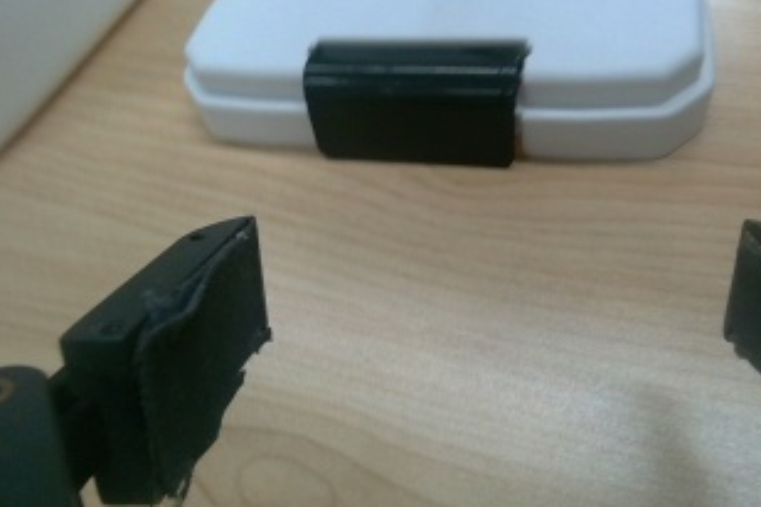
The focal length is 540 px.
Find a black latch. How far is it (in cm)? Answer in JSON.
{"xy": [414, 102], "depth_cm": 16.5}
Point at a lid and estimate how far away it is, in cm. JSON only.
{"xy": [567, 28], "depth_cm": 16.6}
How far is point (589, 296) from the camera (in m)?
0.146
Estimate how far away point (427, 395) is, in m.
0.136
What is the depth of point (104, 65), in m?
0.237
